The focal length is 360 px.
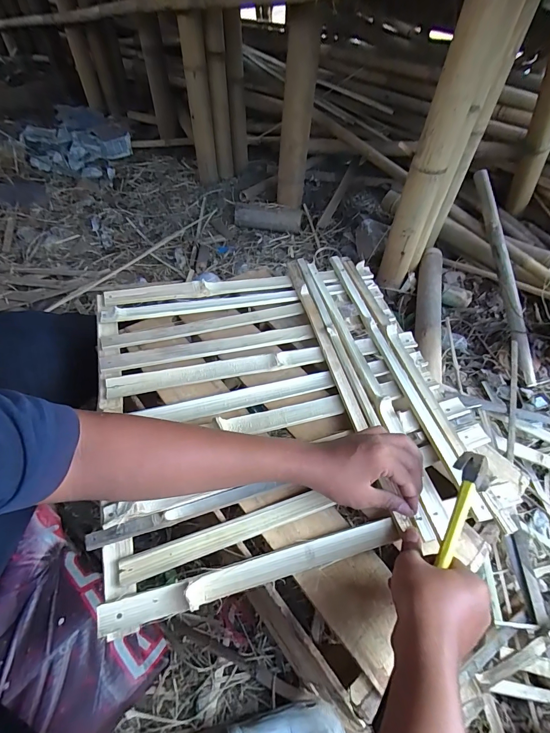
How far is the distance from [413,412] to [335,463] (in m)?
0.197

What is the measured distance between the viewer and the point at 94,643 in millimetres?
434

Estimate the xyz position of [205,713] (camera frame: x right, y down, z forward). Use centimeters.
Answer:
(-11.4, 56.5, 58.1)

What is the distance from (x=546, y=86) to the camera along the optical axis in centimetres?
101.1

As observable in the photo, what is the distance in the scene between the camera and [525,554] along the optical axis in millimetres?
709

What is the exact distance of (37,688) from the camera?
403mm

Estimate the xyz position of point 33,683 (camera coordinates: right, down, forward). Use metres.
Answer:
(-0.273, 0.359, 0.404)

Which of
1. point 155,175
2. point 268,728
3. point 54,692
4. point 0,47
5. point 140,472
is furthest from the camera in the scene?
point 0,47

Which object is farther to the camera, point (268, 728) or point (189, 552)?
point (268, 728)

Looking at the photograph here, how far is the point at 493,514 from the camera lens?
1.380 ft

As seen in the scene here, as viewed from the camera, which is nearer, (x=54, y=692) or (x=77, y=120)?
(x=54, y=692)

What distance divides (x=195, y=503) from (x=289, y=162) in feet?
4.176

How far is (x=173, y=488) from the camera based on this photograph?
1.253ft

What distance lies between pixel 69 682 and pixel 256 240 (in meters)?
1.270

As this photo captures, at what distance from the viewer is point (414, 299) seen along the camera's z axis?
117.5 cm

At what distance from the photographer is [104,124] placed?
1638 mm

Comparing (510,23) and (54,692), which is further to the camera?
(510,23)

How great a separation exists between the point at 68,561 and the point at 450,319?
113.0cm

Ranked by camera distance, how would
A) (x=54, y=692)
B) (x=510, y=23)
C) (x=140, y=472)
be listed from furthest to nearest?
(x=510, y=23) → (x=54, y=692) → (x=140, y=472)

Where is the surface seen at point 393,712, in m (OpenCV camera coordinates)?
(0.082, 0.241, 0.248)

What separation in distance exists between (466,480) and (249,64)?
68.97 inches

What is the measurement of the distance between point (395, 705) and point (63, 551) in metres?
0.457

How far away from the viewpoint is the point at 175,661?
608 mm
